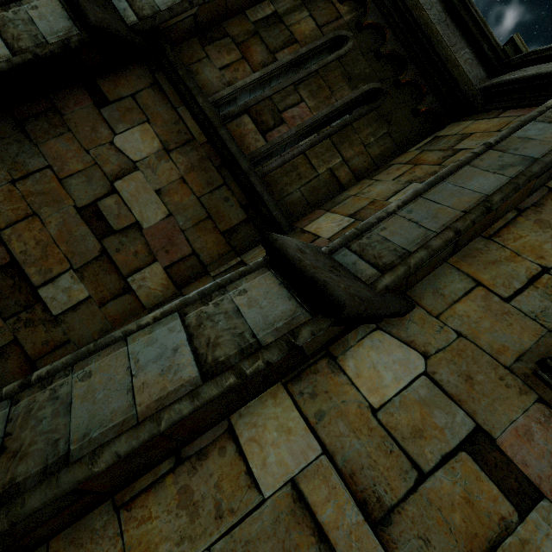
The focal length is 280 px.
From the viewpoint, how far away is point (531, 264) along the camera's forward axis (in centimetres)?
222

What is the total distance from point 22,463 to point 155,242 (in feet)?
8.29

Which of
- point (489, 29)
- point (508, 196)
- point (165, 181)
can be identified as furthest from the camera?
point (489, 29)

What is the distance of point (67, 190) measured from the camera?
11.2 feet

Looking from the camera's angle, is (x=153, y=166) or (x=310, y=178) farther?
(x=310, y=178)

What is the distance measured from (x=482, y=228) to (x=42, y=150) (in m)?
4.93

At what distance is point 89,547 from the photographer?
5.53 ft

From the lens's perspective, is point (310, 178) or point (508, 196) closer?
point (508, 196)

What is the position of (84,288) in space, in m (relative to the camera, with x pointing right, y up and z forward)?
(-2.32, -0.15, 3.33)

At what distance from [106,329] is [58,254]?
3.51ft

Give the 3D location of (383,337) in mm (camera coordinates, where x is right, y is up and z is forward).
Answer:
(837, -481, 2152)

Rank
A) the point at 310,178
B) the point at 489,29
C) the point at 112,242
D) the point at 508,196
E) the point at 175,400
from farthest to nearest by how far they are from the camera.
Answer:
the point at 489,29, the point at 310,178, the point at 112,242, the point at 508,196, the point at 175,400

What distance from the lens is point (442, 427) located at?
1744mm

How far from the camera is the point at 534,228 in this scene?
2.39 m

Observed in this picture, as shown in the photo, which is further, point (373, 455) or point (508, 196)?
point (508, 196)

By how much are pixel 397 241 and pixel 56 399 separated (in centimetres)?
271

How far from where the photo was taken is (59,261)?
10.9 feet

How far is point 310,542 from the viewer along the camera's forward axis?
1536 millimetres

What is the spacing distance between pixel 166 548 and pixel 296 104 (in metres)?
4.96

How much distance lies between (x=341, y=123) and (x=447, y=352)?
3.58 meters

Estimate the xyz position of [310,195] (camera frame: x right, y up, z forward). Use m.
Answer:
(0.50, 1.19, 4.06)

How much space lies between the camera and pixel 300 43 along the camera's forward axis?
4.21 m

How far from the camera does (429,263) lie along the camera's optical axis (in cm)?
224
